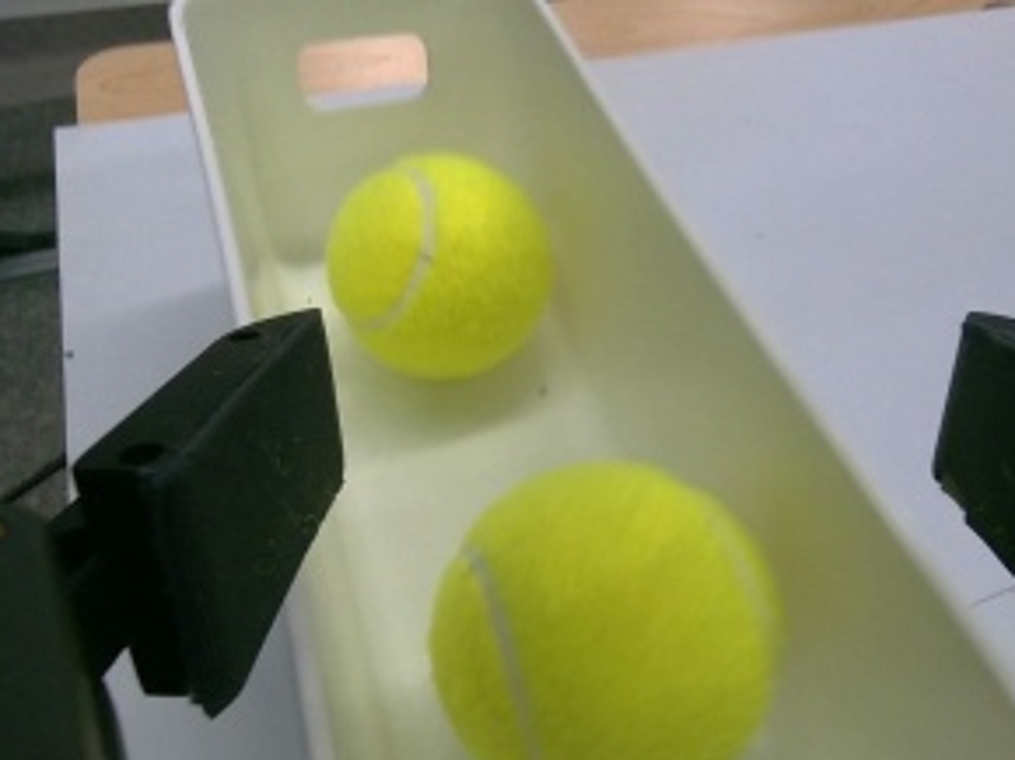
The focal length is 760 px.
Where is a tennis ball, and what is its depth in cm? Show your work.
Location: (610, 614)
Endpoints: (463, 549), (752, 733)
Span in pixels = sqrt((752 - 463)**2 + (733 - 549)**2) = 343 px
Physical span ~ 6.7 cm
Depth = focal length * physical span / span in pixels = 760 * 6.7 / 343 = 14.8 cm
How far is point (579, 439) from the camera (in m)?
0.240
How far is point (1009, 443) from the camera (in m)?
0.087
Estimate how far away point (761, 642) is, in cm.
14.8
